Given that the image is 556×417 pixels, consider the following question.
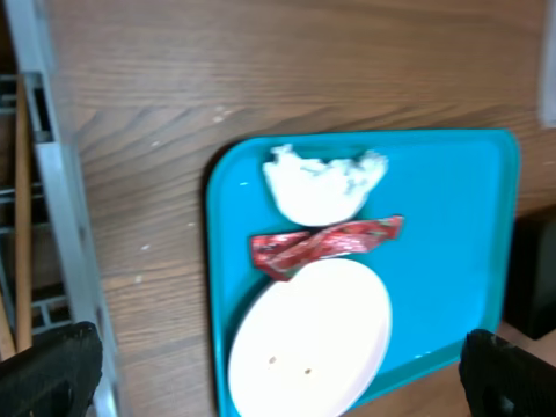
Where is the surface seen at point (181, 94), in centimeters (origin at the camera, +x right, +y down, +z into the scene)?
(-7.3, -8.6, 28.4)

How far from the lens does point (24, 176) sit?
0.707 ft

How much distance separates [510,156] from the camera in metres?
0.472

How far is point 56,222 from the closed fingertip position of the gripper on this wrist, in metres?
0.129

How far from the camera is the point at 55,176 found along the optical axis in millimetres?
167

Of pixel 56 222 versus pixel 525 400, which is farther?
pixel 56 222

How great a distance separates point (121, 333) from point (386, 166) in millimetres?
291

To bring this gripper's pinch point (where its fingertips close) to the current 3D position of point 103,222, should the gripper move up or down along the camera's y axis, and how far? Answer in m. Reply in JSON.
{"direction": "up", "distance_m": 0.023}

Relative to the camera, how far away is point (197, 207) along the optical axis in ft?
1.004

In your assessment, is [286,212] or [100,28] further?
[286,212]

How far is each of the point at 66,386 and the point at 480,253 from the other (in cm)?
52.4

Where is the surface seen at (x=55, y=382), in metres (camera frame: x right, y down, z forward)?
(-0.046, 0.036, 0.077)

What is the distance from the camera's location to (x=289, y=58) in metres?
0.318

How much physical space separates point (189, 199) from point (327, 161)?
0.430 ft

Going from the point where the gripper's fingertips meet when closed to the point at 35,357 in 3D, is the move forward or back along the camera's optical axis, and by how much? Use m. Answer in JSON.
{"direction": "back", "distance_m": 0.023}

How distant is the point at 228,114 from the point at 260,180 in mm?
60

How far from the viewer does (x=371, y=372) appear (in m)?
0.412

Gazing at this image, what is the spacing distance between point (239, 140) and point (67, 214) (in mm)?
165

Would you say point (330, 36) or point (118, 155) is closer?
point (118, 155)

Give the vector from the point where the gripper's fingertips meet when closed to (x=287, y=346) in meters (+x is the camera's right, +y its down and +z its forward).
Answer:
(0.009, 0.101, 0.270)

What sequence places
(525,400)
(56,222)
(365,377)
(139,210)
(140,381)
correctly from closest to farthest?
(525,400) → (56,222) → (139,210) → (140,381) → (365,377)

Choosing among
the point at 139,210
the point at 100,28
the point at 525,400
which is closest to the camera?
the point at 525,400

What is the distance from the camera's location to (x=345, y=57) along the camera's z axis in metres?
0.345

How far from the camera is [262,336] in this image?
34.9 cm

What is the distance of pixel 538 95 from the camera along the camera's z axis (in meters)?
0.497

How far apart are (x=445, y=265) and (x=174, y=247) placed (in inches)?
13.33

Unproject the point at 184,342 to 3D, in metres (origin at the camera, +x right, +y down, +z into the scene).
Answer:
(-0.080, 0.115, 0.324)
